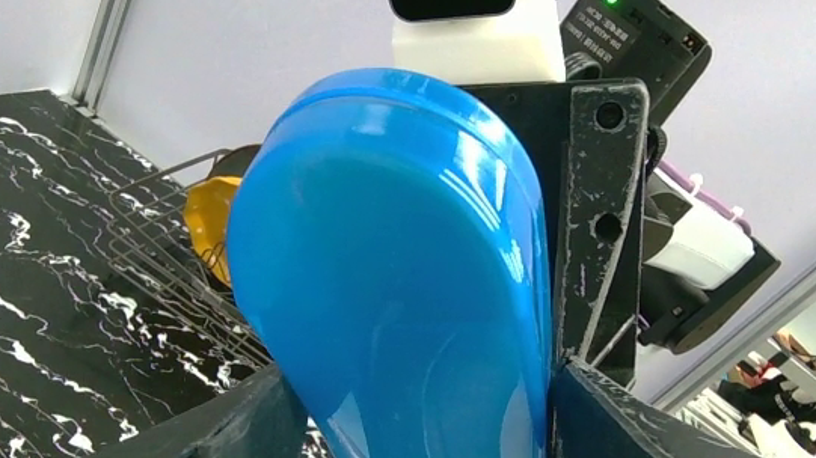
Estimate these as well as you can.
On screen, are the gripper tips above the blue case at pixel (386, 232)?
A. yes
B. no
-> B
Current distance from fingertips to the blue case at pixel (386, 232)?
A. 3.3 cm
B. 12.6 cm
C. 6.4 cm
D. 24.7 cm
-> C
